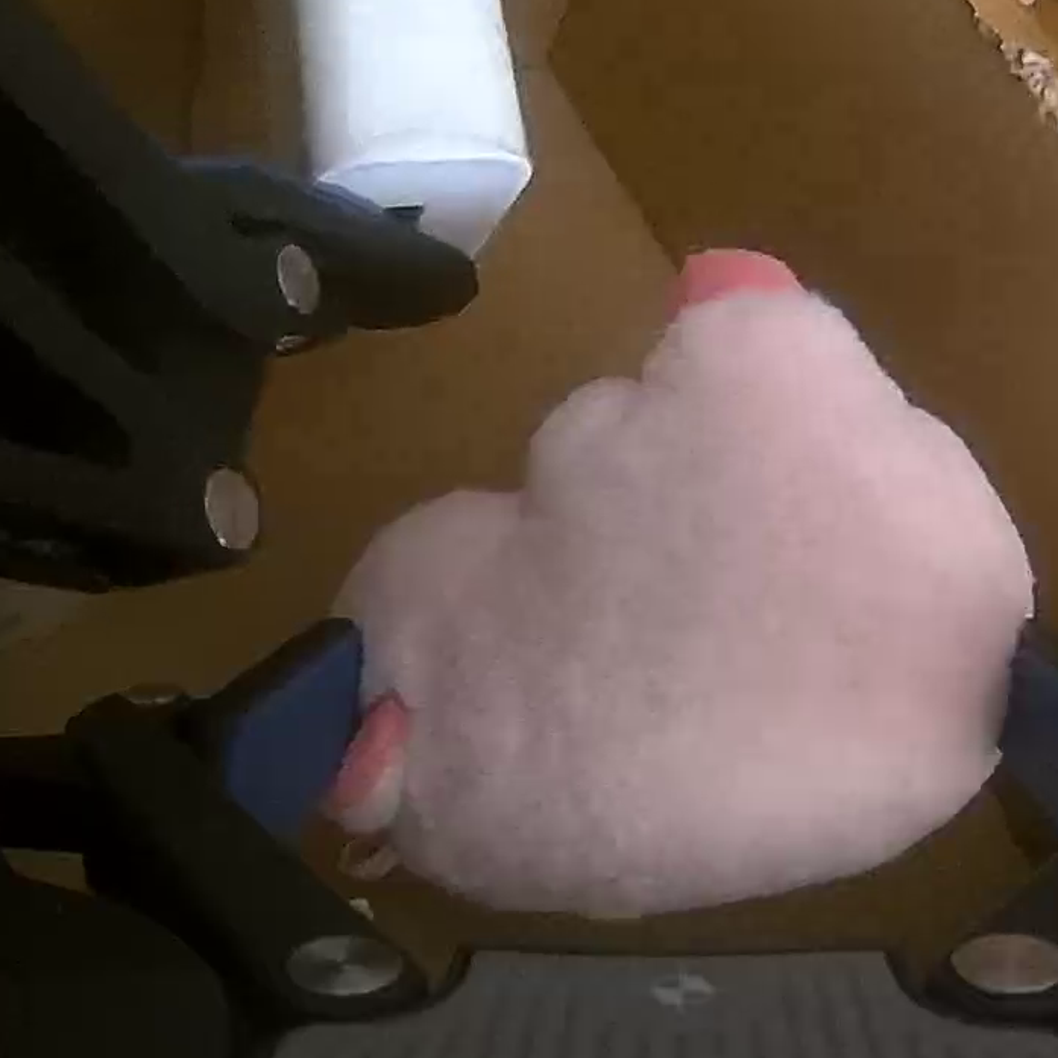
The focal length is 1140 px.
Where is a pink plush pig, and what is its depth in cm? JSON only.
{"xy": [717, 661], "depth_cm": 11.6}
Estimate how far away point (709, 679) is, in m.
0.116
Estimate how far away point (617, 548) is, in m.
0.123
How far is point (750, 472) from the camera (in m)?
0.121
